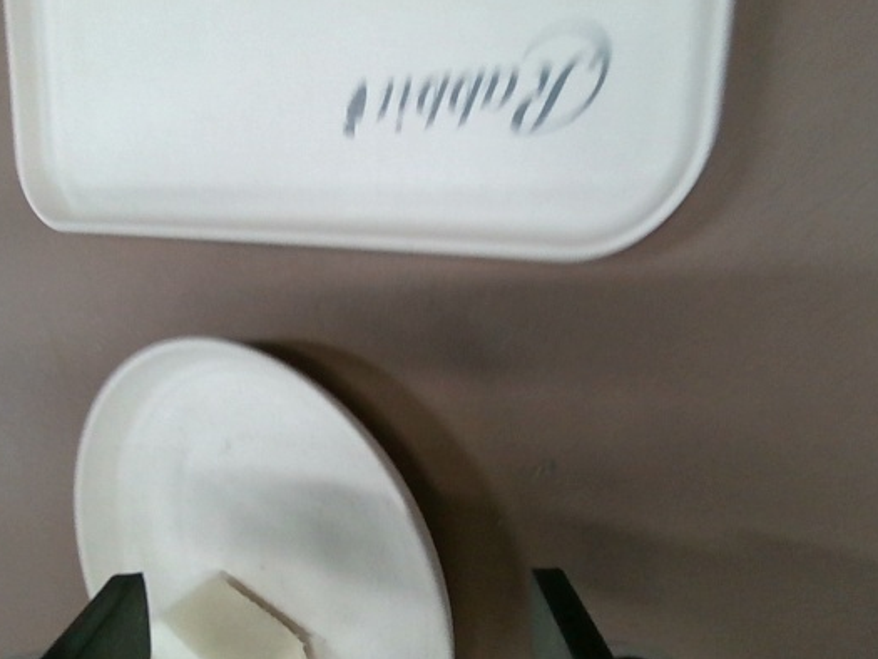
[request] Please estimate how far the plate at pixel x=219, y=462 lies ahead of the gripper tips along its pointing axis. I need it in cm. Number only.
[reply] 11.3
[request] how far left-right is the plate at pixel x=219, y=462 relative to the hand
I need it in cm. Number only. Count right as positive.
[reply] -5.7
